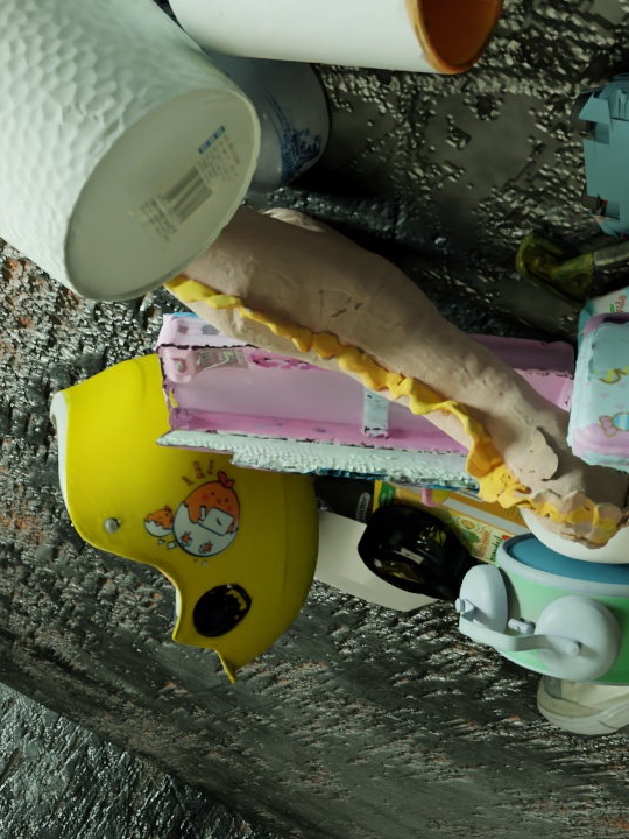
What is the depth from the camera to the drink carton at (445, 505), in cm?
74.0
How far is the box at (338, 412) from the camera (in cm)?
59.1
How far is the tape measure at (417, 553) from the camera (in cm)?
73.4
